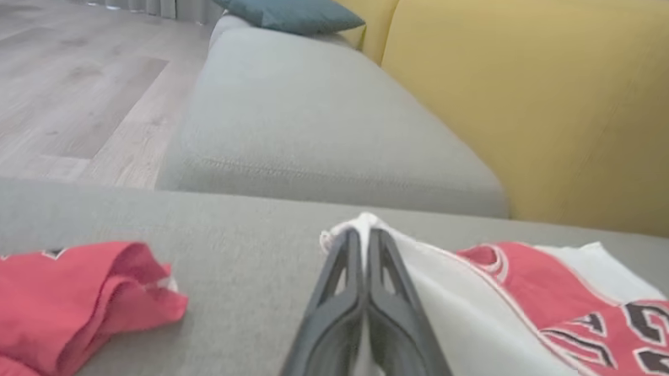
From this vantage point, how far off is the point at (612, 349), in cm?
24.3
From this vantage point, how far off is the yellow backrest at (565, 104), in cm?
65.1
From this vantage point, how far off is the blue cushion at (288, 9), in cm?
157.2
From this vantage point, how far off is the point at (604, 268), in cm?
40.3
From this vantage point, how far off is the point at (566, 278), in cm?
33.9
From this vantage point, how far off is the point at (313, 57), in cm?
118.4
